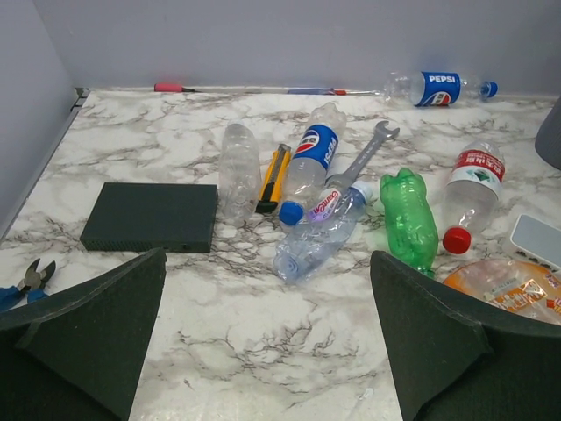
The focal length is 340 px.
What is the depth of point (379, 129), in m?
0.622
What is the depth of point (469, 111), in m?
0.683
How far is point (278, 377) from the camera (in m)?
0.354
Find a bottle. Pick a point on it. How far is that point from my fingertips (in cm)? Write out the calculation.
Where the fingertips would meet: at (267, 258), depth ~ 14.9 cm
Bottle: at (307, 171), depth ~ 48.0 cm
Ahead = object depth - fingertip depth = 48.0 - 14.9 = 33.1 cm
Right of the fingertips ~ 4.0 cm
Down from the fingertips ~ -7.9 cm
Straight-line distance = sqrt(ahead**2 + right**2 + down**2) = sqrt(33.1**2 + 4.0**2 + (-7.9)**2) = 34.3 cm
